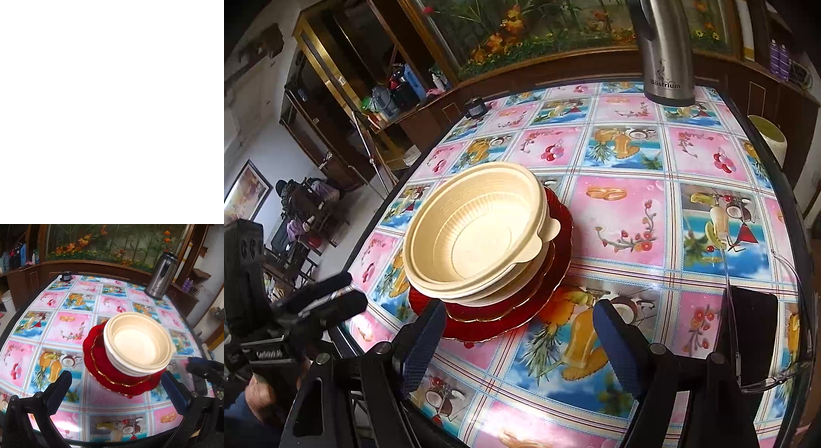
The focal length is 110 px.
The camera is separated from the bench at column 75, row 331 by 0.302 m.
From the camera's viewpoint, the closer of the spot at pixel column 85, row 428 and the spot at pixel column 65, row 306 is the spot at pixel column 85, row 428.
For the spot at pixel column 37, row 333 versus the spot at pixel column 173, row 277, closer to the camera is the spot at pixel column 37, row 333.
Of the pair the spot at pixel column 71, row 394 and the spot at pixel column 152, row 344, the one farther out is the spot at pixel column 152, row 344.
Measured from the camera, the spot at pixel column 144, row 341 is 0.249 m away.
